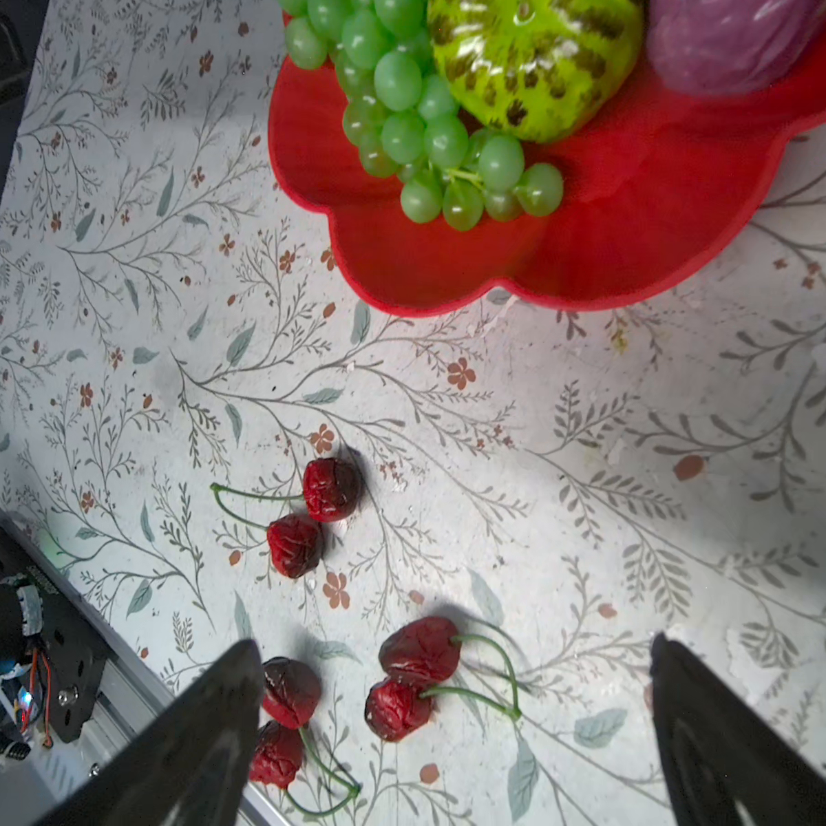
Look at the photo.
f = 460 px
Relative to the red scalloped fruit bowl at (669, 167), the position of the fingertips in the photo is lower.
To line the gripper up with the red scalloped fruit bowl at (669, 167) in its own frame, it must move 8.3cm up.
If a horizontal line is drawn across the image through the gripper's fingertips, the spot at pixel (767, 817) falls below it.
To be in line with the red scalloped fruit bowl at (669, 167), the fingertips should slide 8.0cm right.
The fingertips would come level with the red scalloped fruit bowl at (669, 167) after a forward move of 12.9cm.
